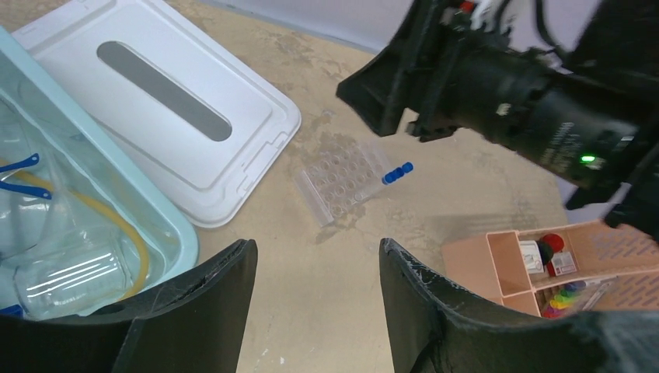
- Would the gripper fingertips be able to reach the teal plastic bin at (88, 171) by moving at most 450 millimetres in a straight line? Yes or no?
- yes
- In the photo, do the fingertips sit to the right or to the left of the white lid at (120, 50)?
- right
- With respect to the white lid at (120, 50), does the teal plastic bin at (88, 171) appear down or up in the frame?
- down
